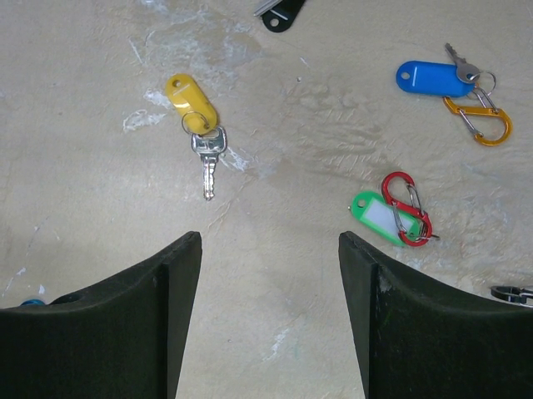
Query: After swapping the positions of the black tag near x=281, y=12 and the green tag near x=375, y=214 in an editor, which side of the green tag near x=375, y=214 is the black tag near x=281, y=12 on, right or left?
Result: Right.
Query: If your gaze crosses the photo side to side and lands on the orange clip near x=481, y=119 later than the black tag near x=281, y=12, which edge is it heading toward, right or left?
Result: Right.
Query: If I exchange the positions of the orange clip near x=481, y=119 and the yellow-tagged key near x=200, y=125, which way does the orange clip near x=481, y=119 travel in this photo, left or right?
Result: Left.
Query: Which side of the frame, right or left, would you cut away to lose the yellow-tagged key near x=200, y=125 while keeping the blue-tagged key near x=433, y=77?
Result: Left.
